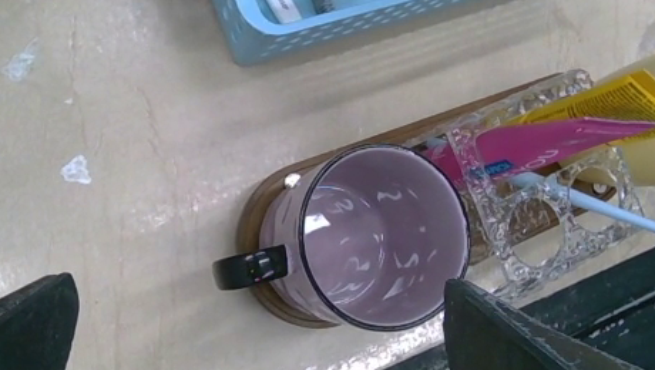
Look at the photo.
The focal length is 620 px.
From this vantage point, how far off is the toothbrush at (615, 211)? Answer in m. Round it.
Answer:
0.34 m.
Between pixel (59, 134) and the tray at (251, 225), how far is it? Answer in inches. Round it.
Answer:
5 in.
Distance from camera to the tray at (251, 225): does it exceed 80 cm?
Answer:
No.
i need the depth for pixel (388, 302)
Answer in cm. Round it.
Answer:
32 cm.
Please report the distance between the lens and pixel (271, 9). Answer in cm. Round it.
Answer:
40 cm.
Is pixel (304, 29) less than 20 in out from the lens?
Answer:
Yes.
